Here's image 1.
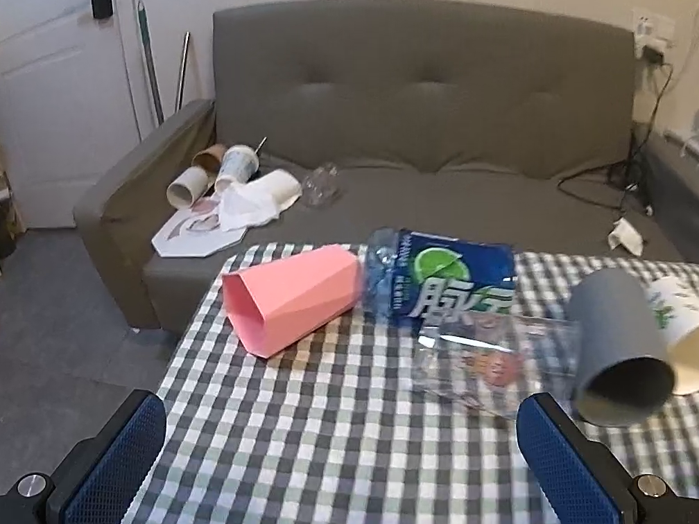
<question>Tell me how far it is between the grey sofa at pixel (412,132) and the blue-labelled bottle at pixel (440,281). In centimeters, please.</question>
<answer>81.7 centimeters</answer>
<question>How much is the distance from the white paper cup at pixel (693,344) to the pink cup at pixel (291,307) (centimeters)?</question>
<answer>30.7 centimeters</answer>
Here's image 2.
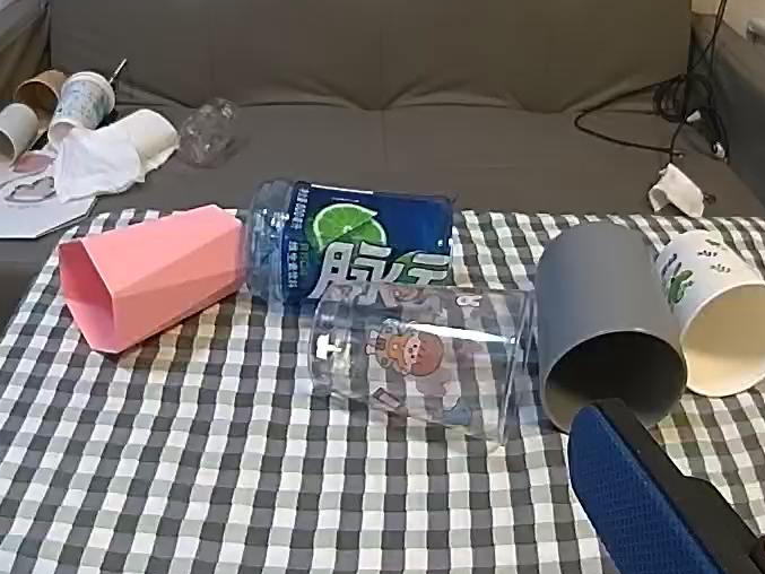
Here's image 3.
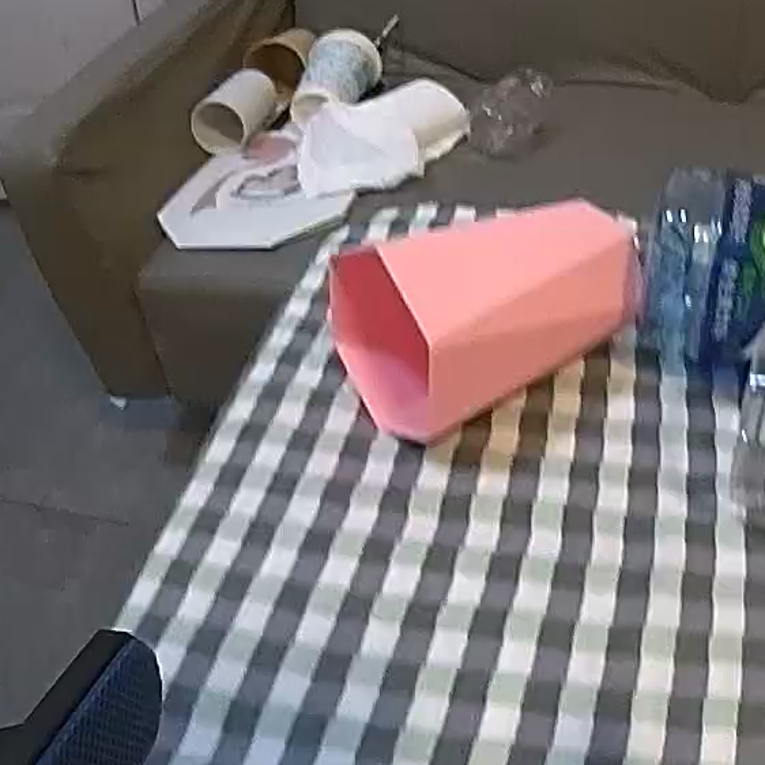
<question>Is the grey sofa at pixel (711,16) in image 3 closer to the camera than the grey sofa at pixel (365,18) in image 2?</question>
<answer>yes</answer>
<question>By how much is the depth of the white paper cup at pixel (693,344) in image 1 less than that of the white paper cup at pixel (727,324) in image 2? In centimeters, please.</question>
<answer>5.8 centimeters</answer>
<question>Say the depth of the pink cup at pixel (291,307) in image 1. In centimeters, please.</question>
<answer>27.6 centimeters</answer>
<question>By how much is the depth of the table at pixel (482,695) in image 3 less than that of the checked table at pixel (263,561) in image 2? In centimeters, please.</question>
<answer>4.6 centimeters</answer>
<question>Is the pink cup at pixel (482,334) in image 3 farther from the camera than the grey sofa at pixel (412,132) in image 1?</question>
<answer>no</answer>
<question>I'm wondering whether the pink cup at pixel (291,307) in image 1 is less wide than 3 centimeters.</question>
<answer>no</answer>
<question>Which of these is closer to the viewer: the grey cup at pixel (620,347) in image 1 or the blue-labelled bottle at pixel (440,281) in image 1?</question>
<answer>the grey cup</answer>
